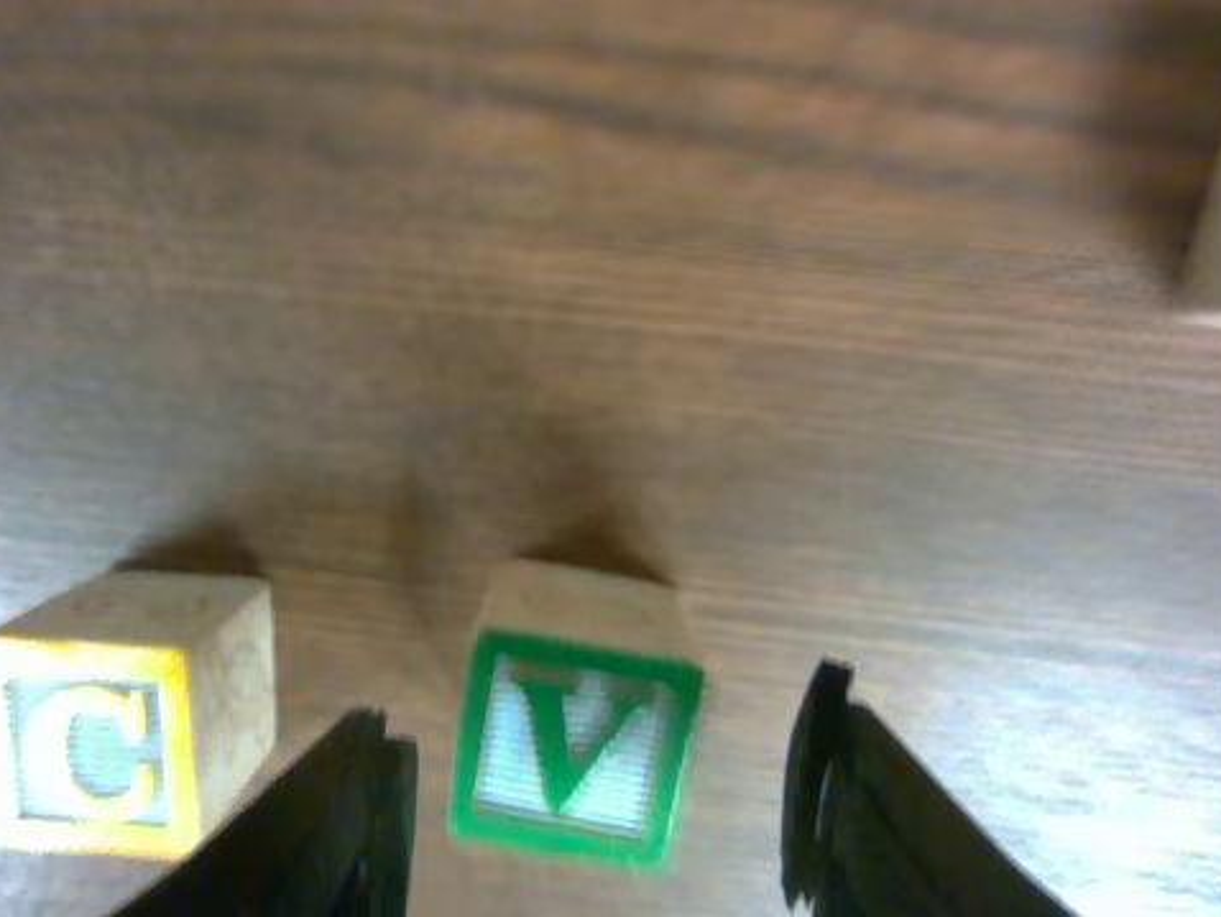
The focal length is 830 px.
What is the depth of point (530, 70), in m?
0.122
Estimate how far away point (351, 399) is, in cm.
13.0
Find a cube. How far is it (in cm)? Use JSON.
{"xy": [118, 678], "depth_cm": 10.7}
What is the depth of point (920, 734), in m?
0.135
